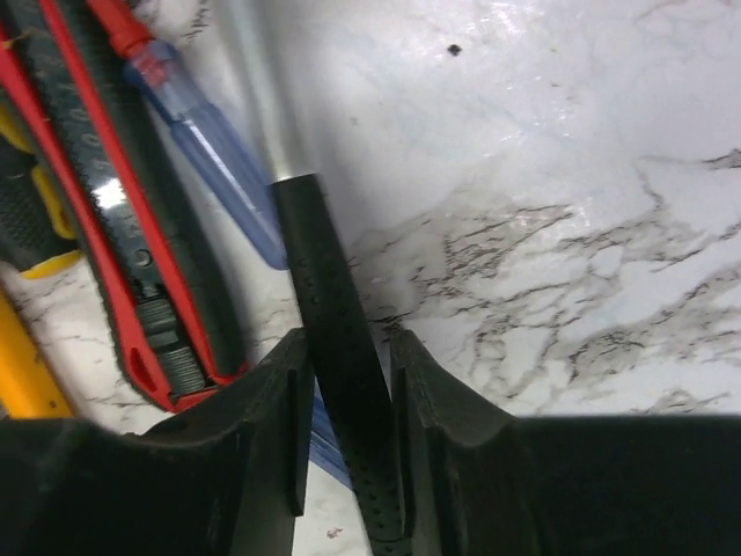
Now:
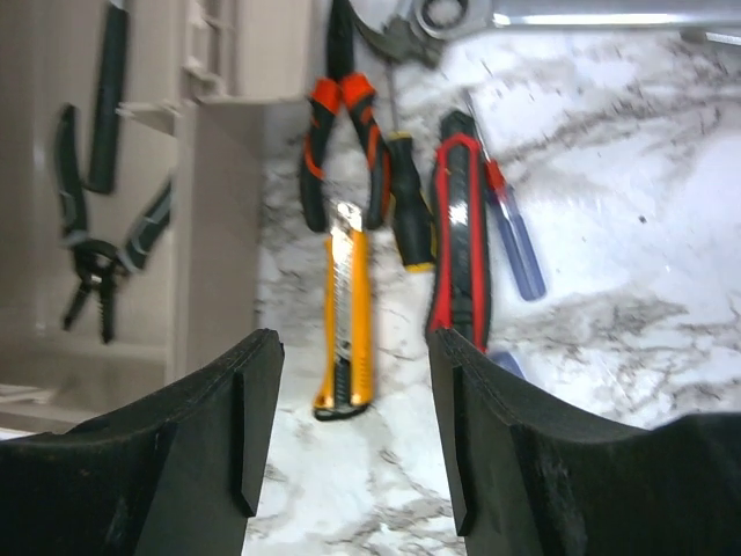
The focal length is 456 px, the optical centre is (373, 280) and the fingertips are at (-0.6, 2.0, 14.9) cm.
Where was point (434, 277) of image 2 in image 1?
[92, 273]
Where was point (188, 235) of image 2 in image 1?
out of view
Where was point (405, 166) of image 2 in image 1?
out of view
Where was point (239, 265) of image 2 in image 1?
out of view
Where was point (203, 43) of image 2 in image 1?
out of view
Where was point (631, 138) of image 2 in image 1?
out of view
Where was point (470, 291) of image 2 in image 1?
[164, 282]
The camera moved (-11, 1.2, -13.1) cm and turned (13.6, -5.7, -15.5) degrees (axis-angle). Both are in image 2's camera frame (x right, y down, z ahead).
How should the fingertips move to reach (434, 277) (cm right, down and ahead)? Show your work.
Match in image 1: (92, 273)
Lens distortion: small
Corrected for the turn = (92, 273) rotated by (-13.6, 5.7, 15.5) degrees = (147, 313)
Disparity in x = 147 - 434 = -287 px
Pixels from centre = 147 - 373 = -226 px
Depth = (focal length × move right - pixels from centre × move ahead) / disparity = (456 × (-11) - (-226) × (-13.1)) / (-287) = (-5016 - 2960.6) / (-287) = -7976.6 / (-287) = 27.8 cm
Right of the camera = (x - centre x) × depth / focal length = (434 - 373) × 27.8 / 456 = 3.7 cm
Down from the camera = (y - centre y) × depth / focal length = (277 - 280) × 27.8 / 456 = -0.2 cm
Offset = (right, down, depth) - fingertips = (3.7, -0.2, 27.8) - (-0.6, 2.0, 14.9) = (4.3, -2.2, 12.9) cm
Would closing now pinch that exact spot? no
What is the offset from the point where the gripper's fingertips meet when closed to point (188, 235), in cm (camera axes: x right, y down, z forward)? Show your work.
Match in image 1: out of view, so can't triangulate
Depth by eye ≈ 20.7 cm
Right of the camera = (x - centre x) × depth / focal length = (188 - 373) × 20.7 / 456 = -8.4 cm
Down from the camera = (y - centre y) × depth / focal length = (235 - 280) × 20.7 / 456 = -2.0 cm
Offset = (right, down, depth) - fingertips = (-8.4, -2.0, 20.7) - (-0.6, 2.0, 14.9) = (-7.8, -4.0, 5.8) cm
Would closing now pinch that exact spot? no
